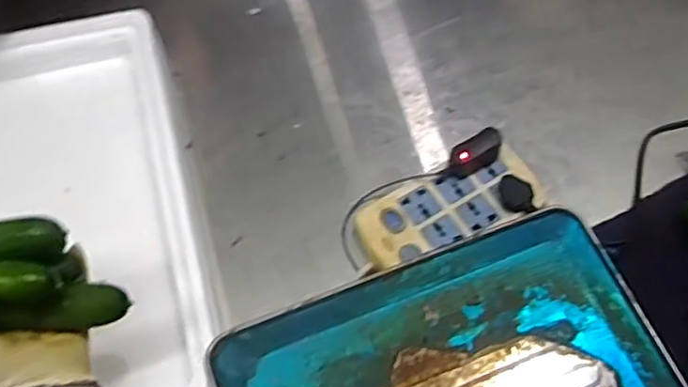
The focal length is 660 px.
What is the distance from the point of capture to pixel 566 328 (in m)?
0.51

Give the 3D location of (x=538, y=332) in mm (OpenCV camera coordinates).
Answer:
(155, 111, 507)

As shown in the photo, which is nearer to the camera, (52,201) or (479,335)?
(479,335)

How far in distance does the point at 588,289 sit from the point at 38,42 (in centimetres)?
61.4

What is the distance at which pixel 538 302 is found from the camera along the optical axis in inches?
20.53

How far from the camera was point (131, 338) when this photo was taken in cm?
60.2

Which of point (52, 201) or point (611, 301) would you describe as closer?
point (611, 301)

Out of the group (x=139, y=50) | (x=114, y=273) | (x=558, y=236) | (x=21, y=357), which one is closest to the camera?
(x=21, y=357)

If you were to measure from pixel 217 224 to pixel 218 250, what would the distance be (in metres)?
0.03

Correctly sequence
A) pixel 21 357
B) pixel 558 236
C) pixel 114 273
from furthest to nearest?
pixel 114 273 > pixel 558 236 > pixel 21 357

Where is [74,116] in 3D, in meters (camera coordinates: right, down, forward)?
(-0.276, -0.076, 0.734)

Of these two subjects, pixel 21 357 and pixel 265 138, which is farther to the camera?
pixel 265 138

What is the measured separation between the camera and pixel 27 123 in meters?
0.73

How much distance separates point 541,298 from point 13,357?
394 millimetres

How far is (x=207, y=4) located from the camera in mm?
1068

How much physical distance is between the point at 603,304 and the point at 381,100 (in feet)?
1.80

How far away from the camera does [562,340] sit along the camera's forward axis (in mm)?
504

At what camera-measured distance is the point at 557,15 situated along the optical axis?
3.212ft

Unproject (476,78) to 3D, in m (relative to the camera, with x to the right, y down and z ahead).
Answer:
(0.158, -0.134, 0.785)

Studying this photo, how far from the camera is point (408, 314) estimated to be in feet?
1.71

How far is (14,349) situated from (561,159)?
535 mm

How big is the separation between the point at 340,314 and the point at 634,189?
14.34 inches

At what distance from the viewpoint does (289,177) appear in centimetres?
74.7
